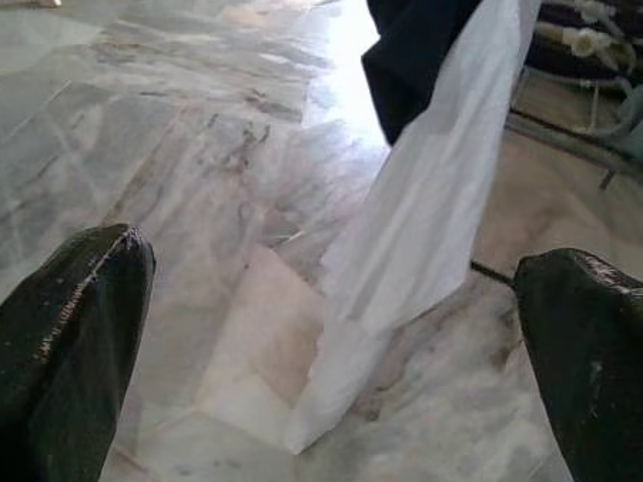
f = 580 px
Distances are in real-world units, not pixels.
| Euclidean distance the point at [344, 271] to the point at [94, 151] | 91.3 centimeters |
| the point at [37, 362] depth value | 6.0 centimeters |
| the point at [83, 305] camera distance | 7.0 centimeters |
